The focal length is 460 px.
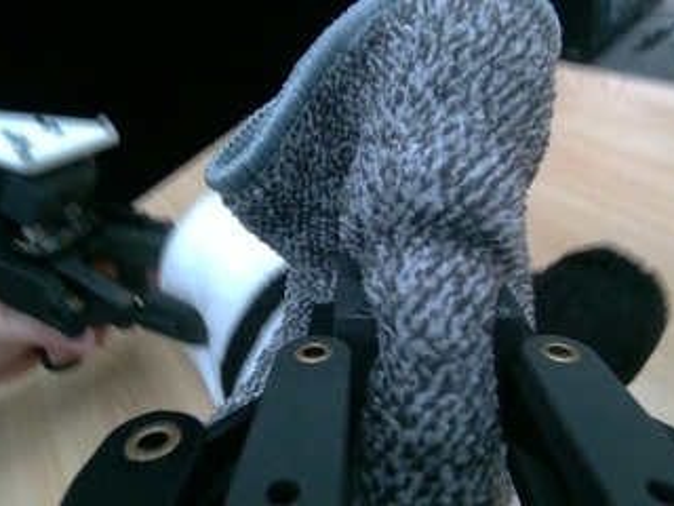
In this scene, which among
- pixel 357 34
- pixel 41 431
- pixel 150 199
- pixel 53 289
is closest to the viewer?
pixel 357 34

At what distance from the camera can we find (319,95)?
0.092 m

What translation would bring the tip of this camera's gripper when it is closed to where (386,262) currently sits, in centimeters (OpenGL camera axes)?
(-0.9, 0.5, 3.6)

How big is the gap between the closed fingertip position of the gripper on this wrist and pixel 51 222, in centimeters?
21.7

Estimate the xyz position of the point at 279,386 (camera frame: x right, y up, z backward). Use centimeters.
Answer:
(-0.8, -1.9, -6.5)

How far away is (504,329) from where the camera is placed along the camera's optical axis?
0.244 ft

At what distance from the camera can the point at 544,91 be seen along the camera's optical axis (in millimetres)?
76

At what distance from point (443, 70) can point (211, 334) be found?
0.181 metres

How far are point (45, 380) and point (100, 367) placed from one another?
0.053 m

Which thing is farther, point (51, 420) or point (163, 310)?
point (51, 420)

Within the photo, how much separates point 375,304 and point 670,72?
5.346 ft

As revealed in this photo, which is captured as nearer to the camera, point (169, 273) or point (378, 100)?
point (378, 100)

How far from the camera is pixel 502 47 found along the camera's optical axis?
75 millimetres

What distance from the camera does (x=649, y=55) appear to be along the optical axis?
1340 mm

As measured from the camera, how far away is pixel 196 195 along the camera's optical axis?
0.486m

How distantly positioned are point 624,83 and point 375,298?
1.321ft

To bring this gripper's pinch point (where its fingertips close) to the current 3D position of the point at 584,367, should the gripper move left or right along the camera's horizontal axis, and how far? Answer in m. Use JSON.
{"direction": "right", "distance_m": 0.020}

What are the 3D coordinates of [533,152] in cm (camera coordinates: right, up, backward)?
(3.4, 1.7, -7.7)

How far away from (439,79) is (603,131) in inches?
12.99

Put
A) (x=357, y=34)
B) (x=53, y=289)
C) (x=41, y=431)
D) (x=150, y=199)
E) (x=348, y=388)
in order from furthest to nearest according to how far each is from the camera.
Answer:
(x=150, y=199) → (x=41, y=431) → (x=53, y=289) → (x=357, y=34) → (x=348, y=388)

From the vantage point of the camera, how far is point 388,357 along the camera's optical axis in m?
0.072

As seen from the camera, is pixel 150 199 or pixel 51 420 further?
pixel 150 199

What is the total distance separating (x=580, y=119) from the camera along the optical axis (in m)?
0.357

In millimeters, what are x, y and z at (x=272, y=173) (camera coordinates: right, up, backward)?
(-13, 17, -99)

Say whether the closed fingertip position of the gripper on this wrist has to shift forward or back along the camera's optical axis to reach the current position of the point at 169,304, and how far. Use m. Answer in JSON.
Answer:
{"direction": "forward", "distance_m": 0.127}

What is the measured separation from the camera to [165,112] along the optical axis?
67.8 cm
